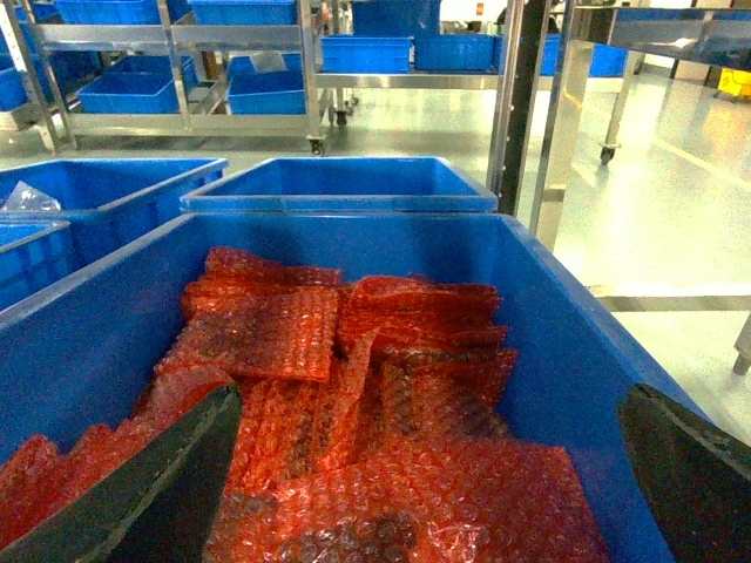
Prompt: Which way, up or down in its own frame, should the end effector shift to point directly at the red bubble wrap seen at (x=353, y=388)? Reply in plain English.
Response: In the gripper frame, pointing straight at the red bubble wrap seen at (x=353, y=388) requires the gripper to move down.

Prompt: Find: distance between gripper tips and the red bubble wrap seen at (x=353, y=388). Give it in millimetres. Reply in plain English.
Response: The red bubble wrap seen at (x=353, y=388) lies roughly 236 millimeters from the fingertips.

